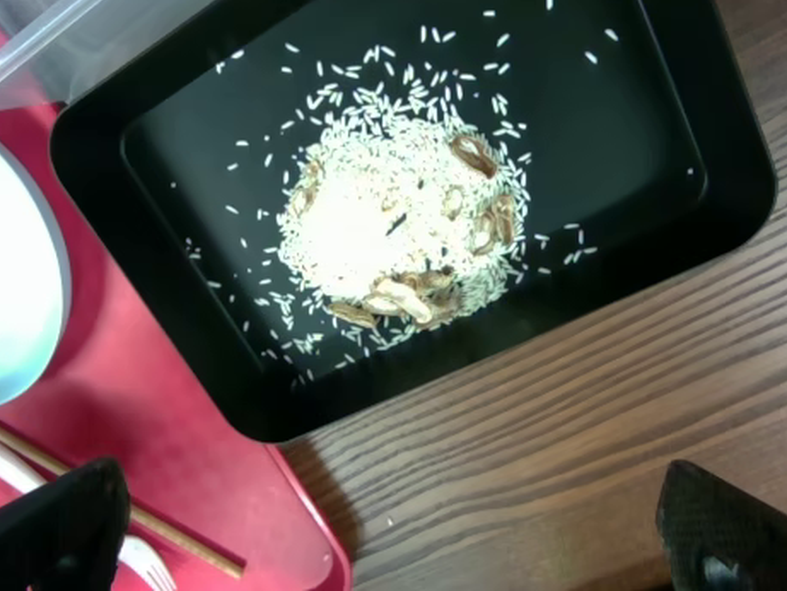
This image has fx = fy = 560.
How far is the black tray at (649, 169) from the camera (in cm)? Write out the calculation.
Actual size: about 27.0 cm
Edges: (123, 269), (719, 21)
Size in pixels = sqrt((719 - 123)^2 + (269 - 21)^2) = 646 px
Depth = focal length * actual size / size in pixels = 560 * 27.0 / 646 = 23.4 cm
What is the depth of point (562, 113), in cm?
25.1
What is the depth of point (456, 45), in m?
0.246
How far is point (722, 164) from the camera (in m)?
0.239
